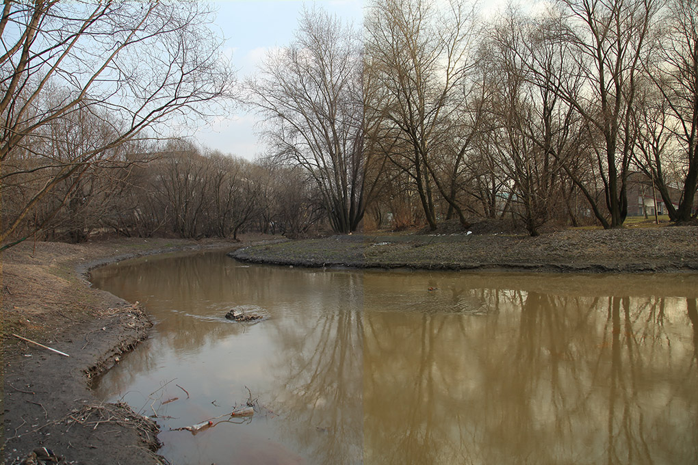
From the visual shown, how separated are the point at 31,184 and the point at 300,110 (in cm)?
1981

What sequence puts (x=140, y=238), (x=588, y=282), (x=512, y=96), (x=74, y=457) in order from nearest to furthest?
(x=74, y=457)
(x=588, y=282)
(x=512, y=96)
(x=140, y=238)

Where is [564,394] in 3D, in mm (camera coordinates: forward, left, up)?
(4426, -2200, -1655)

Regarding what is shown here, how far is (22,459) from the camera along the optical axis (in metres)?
3.15

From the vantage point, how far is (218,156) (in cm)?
4059

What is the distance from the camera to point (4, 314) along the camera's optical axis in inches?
242

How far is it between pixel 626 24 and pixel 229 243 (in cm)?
2817

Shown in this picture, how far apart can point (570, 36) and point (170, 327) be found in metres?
15.9

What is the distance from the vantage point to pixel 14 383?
444 centimetres

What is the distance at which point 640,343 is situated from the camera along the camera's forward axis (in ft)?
19.2

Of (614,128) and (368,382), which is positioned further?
(614,128)

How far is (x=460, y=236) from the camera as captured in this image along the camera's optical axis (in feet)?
56.9

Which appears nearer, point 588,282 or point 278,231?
point 588,282

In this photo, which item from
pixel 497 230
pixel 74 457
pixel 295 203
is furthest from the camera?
pixel 295 203

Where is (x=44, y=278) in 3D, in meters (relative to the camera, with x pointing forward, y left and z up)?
(9.78, 6.89, -1.04)

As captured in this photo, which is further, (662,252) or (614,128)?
(614,128)

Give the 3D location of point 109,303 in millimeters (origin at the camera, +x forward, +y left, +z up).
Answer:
(8914, 4925, -1458)

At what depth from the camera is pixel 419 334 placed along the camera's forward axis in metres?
6.74

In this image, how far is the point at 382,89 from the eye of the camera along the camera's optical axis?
70.8 ft

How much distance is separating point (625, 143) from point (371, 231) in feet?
52.3

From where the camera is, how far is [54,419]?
12.4ft

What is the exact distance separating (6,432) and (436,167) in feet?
69.8

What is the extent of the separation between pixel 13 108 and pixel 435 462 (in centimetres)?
655
